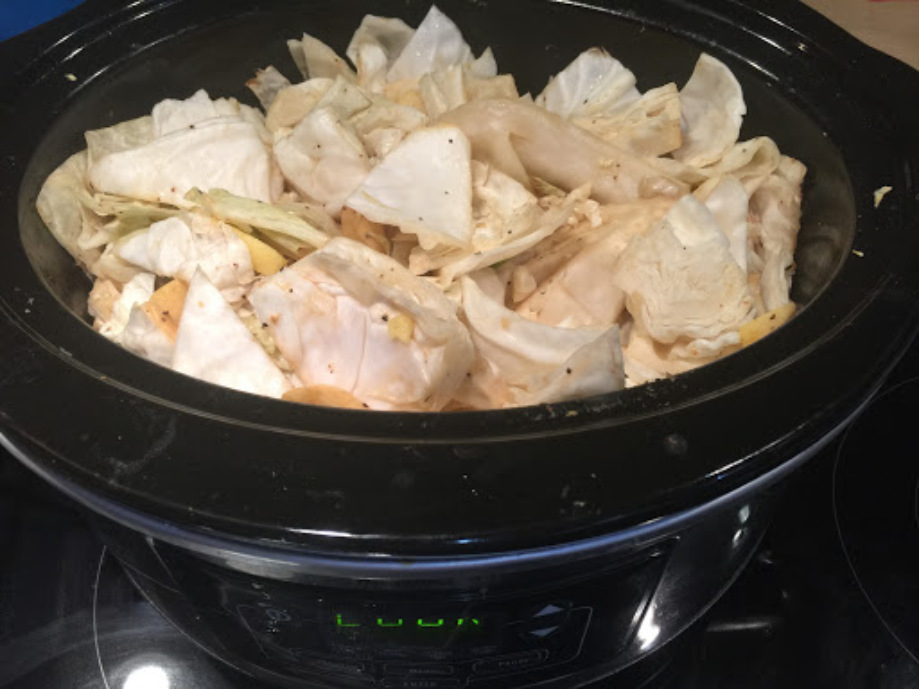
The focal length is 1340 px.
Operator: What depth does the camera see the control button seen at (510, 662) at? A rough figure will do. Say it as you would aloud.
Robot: eighteen inches
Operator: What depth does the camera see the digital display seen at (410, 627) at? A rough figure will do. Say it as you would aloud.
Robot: seventeen inches
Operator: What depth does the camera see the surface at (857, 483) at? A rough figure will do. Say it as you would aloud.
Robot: twenty-three inches
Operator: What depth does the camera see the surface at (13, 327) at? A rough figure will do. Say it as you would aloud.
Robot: seventeen inches
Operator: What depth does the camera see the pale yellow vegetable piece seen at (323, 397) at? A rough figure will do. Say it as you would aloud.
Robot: eighteen inches
